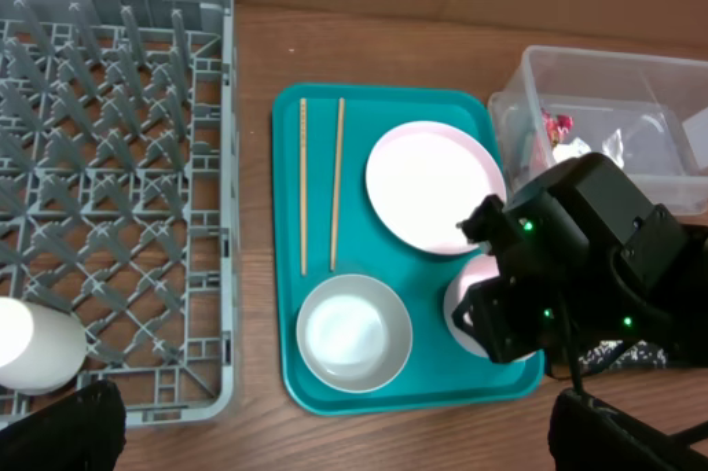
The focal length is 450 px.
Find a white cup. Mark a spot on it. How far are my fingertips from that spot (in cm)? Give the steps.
Where the fingertips would meet: at (334, 406), depth ≈ 9.5 cm
White cup: at (18, 345), depth ≈ 33.2 cm
Forward = object depth - fingertip depth = 33.2 - 9.5 = 23.7 cm
Right of the fingertips ≈ -24.0 cm
Down from the fingertips ≈ 3.9 cm
Distance = sqrt(forward^2 + right^2 + down^2) = sqrt(23.7^2 + (-24.0)^2 + 3.9^2) = 34.0 cm
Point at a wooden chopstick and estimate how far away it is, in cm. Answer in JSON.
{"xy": [340, 138], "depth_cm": 57.9}
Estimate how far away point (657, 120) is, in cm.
68.8
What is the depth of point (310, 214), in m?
0.537
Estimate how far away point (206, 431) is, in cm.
44.3
